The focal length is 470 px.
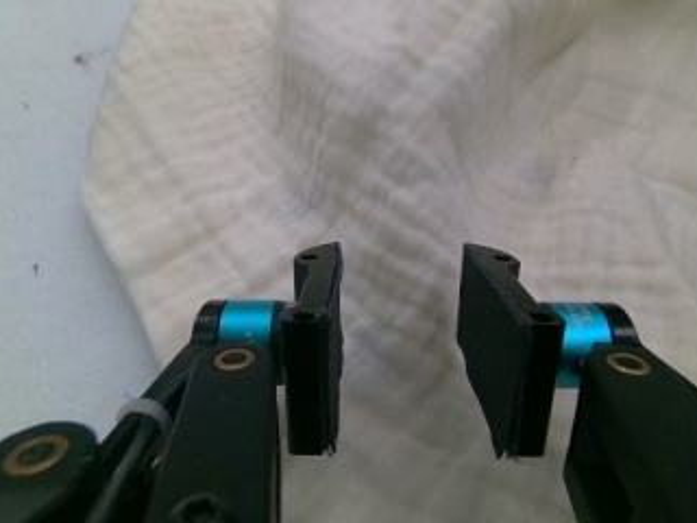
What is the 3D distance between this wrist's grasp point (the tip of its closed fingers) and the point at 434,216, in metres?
0.021

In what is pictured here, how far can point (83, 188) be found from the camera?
14.3 centimetres

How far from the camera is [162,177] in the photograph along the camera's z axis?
5.63 inches

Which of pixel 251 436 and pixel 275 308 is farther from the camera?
pixel 275 308

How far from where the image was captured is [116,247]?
0.433 ft

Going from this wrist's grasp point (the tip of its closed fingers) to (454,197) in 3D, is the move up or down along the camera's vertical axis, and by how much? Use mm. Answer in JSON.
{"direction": "up", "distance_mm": 25}

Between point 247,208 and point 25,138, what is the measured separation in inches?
3.33

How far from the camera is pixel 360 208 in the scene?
0.122 meters

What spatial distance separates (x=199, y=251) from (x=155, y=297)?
0.017m

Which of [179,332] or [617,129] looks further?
[617,129]

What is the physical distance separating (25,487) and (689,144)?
0.198 m

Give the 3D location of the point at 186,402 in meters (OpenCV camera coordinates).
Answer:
(-0.020, 0.018, 0.060)

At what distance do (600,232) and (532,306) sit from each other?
0.080 m

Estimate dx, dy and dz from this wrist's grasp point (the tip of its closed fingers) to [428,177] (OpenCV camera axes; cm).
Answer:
(0.9, -2.9, 0.9)

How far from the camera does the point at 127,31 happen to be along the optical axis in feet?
0.572

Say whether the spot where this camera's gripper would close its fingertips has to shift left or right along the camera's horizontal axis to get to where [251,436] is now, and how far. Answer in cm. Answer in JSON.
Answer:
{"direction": "left", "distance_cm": 2.2}

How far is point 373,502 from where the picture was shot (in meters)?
0.101

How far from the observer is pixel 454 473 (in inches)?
4.11

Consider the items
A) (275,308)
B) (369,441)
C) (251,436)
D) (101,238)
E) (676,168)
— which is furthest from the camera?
(676,168)

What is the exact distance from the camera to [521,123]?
6.31 inches

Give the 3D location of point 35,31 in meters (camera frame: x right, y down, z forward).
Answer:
(-0.120, -0.089, 0.183)

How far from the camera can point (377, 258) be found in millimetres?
113

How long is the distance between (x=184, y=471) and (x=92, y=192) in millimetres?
118

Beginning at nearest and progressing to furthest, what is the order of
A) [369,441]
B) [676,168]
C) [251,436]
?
[251,436] < [369,441] < [676,168]

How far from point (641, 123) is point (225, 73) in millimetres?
148

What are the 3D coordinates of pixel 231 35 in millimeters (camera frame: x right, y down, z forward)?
(-43, -83, 174)
